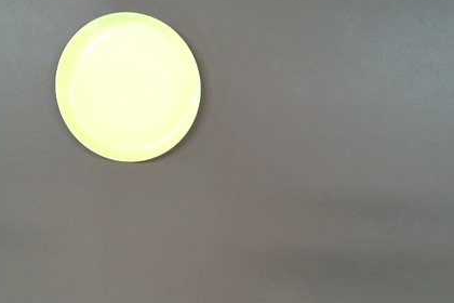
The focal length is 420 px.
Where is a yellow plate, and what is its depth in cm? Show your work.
Pixel: (128, 86)
Edges: (75, 34), (181, 140)
Size in the image = sqrt((181 - 75)^2 + (140 - 34)^2) = 150 px
True size ≈ 18.8 cm
Depth = focal length * true size / size in the image = 420 * 18.8 / 150 = 52.6 cm
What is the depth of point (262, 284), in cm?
60.9
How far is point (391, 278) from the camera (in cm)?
60.0
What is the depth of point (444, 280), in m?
0.599
